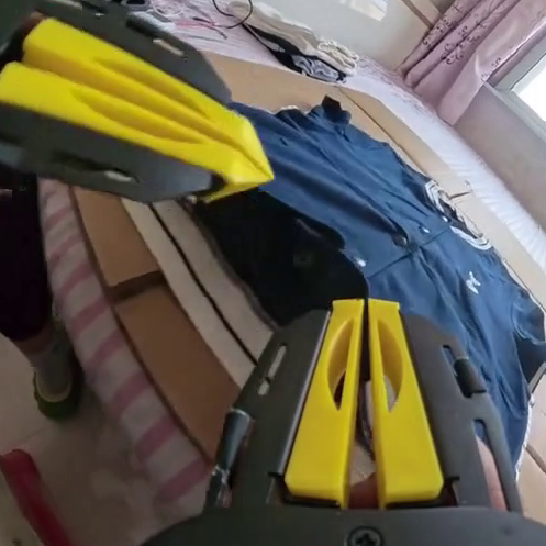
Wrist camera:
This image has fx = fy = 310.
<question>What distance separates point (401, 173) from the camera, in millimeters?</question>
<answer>I'd say 653 millimeters.</answer>
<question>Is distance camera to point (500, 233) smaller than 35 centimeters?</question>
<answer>No</answer>
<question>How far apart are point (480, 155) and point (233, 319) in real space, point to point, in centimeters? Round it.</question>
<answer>About 237 centimeters, straight-line.</answer>
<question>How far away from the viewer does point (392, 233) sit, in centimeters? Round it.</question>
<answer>I'd estimate 43 centimeters.</answer>
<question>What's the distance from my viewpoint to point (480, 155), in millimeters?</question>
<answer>The depth is 1833 millimeters.</answer>
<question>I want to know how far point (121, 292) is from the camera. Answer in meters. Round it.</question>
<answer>Approximately 0.25 meters.</answer>
